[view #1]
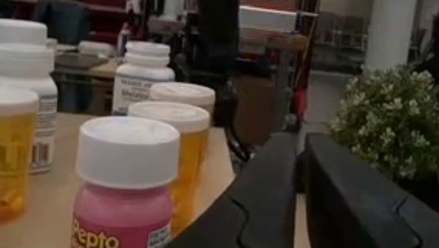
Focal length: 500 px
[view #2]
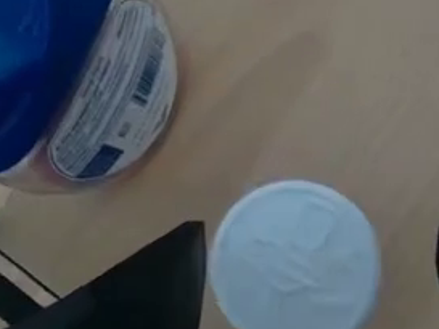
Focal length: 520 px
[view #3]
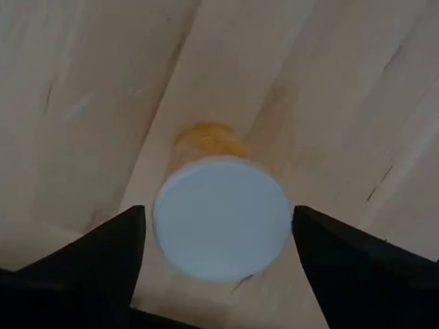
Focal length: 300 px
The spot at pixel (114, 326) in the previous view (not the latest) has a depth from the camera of six centimetres.
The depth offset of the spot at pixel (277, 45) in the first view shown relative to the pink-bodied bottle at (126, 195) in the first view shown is two hundred thirty-four centimetres.
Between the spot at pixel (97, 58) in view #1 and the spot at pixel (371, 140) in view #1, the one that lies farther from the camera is the spot at pixel (97, 58) in view #1.
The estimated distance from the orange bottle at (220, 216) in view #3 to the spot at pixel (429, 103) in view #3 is fourteen centimetres.
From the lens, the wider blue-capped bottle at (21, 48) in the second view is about thirteen centimetres away.
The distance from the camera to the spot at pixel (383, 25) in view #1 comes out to five hundred six centimetres.
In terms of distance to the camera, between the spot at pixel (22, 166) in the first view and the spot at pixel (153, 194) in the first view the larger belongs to the spot at pixel (22, 166) in the first view.
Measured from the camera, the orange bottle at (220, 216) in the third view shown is eleven centimetres away.
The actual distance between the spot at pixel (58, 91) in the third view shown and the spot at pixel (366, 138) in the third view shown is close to seventeen centimetres.
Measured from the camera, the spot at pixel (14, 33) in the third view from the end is forty centimetres away.
